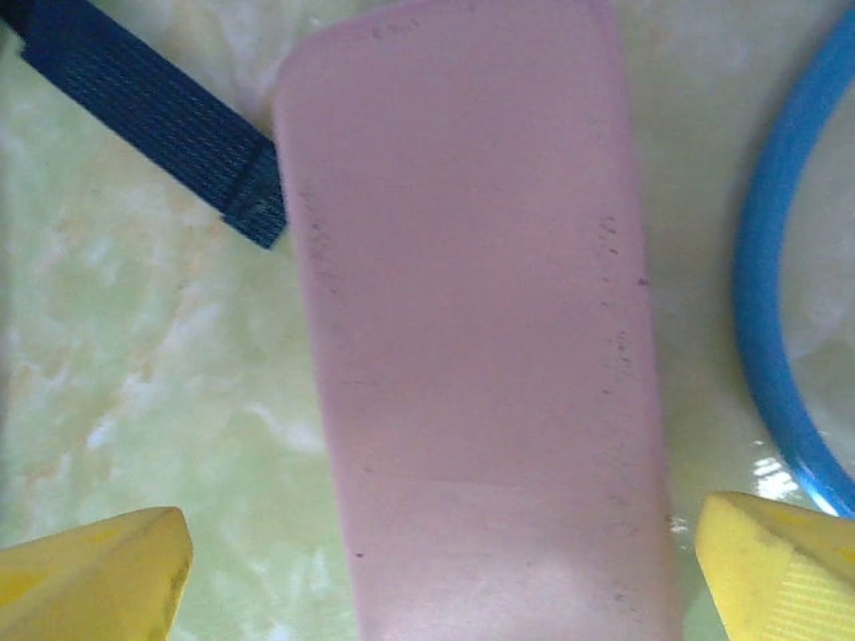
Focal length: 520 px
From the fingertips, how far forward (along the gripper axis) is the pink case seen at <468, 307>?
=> Around 2.2 centimetres to go.
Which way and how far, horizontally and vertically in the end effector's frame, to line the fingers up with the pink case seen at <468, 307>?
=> Go 0.5 centimetres to the right and 3.3 centimetres up.
